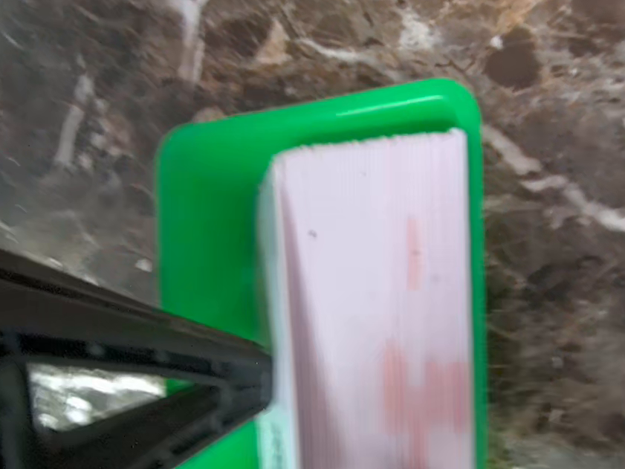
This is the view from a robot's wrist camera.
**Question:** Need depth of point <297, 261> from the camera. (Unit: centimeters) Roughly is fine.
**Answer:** Close to 13 centimeters.

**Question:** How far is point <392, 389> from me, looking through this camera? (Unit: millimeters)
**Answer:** Looks like 118 millimeters.

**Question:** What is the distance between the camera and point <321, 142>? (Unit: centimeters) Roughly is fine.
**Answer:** That's 14 centimeters.

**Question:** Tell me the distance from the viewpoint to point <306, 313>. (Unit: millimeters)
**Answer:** Around 130 millimeters.

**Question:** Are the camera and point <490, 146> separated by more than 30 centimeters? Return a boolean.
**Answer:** False

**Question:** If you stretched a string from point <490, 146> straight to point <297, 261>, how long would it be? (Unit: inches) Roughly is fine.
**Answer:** Best guess: 3 inches.

